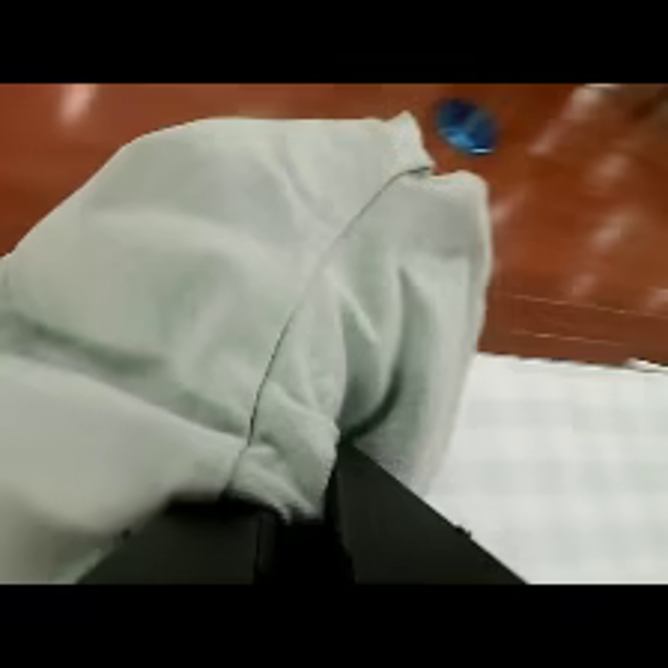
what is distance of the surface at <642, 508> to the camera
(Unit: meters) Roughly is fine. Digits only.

0.82

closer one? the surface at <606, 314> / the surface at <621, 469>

surface at <621, 469>

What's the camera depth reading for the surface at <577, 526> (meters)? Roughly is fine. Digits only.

0.77

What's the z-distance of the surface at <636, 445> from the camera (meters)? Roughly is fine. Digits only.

0.86

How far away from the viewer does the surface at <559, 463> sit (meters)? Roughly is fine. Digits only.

0.80

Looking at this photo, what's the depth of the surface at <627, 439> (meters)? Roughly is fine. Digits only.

0.86

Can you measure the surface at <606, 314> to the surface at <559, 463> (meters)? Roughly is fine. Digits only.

0.27

